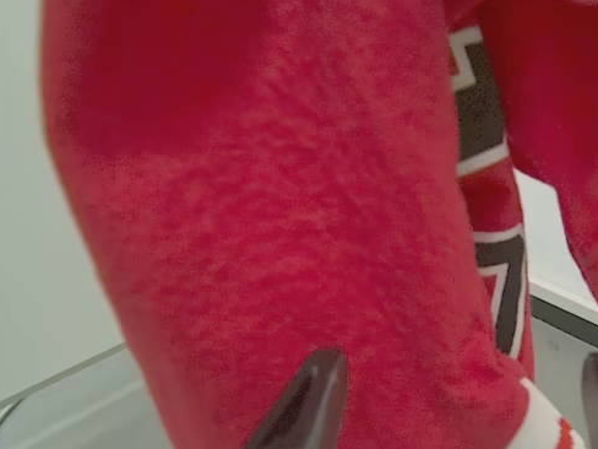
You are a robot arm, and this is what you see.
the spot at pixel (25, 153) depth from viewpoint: 722 millimeters
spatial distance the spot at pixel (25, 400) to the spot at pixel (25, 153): 280 millimeters
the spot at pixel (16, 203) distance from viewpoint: 728 millimeters
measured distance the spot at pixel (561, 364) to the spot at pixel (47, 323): 624 millimeters
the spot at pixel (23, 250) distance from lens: 740 millimeters
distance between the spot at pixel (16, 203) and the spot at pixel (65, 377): 214 millimeters
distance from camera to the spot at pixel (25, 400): 775 millimeters
